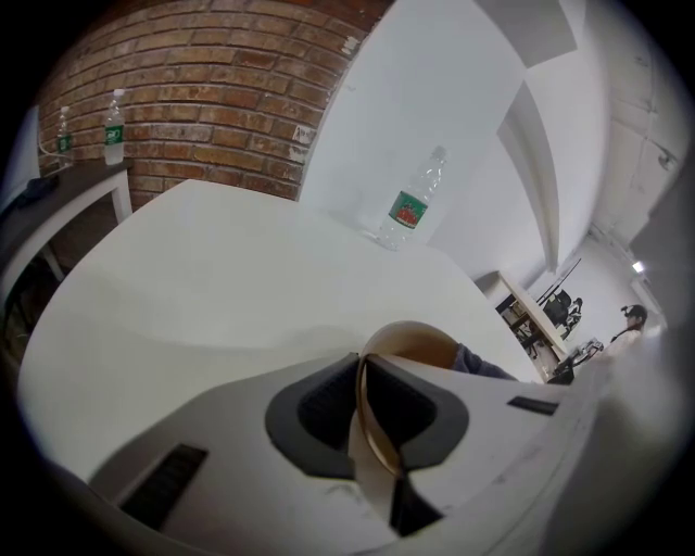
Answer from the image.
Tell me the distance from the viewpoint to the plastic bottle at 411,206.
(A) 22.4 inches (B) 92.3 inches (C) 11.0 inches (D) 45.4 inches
(C)
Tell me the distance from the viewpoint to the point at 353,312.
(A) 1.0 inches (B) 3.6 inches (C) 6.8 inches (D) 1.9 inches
(C)
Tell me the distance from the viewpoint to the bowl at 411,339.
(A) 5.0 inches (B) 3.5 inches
(A)
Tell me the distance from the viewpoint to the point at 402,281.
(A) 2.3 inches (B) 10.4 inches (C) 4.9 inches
(B)
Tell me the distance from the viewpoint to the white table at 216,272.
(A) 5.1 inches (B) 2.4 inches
(A)
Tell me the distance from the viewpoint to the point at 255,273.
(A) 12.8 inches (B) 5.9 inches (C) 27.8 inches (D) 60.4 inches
(B)
